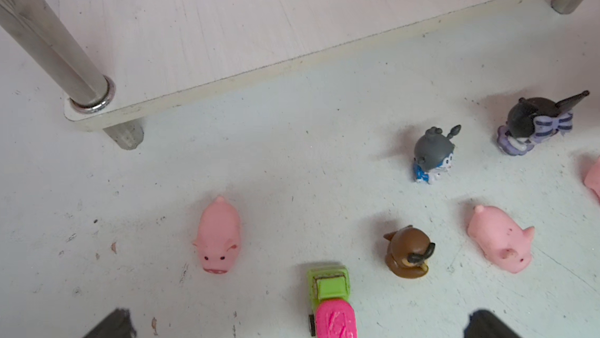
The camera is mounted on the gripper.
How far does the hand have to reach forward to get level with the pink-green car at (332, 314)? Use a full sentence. Measured along the approach axis, the fingertips are short of the pink-green car at (332, 314) by 8.6 centimeters.
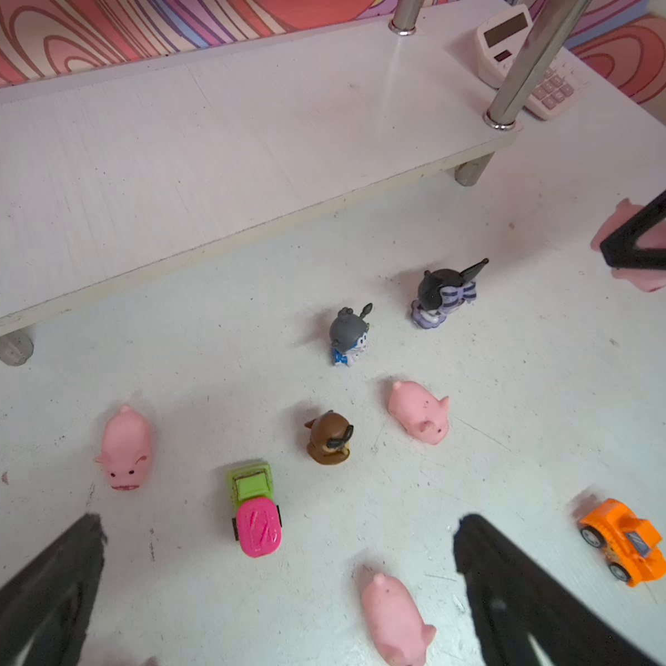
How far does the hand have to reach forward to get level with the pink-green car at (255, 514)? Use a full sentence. Measured along the approach axis, the fingertips are short of the pink-green car at (255, 514) by 8.8 centimeters.
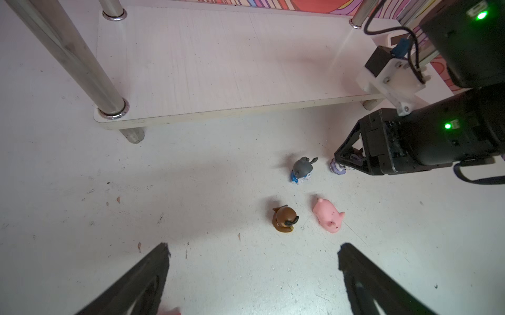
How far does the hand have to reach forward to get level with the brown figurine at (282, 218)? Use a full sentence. Measured along the approach axis, the fingertips are short of the brown figurine at (282, 218) by 10.4 centimeters.
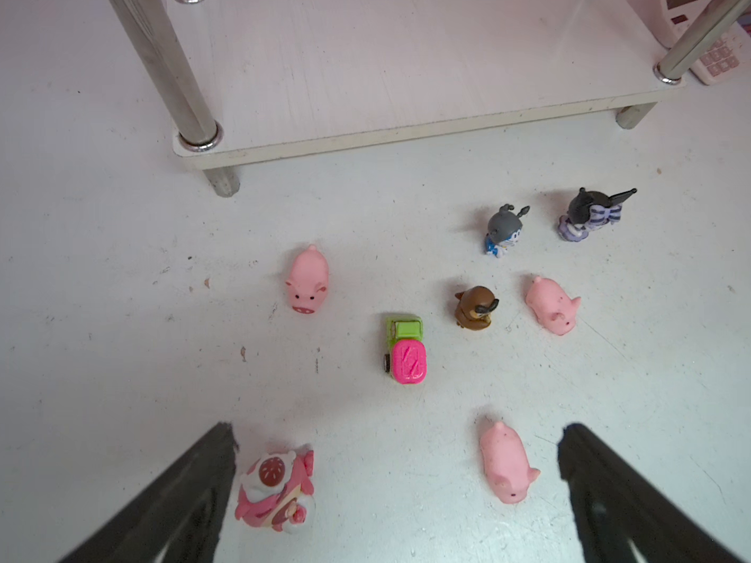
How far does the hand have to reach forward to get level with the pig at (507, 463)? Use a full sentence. Measured along the approach axis, the fingertips are short of the pig at (507, 463) by 9.1 centimeters.
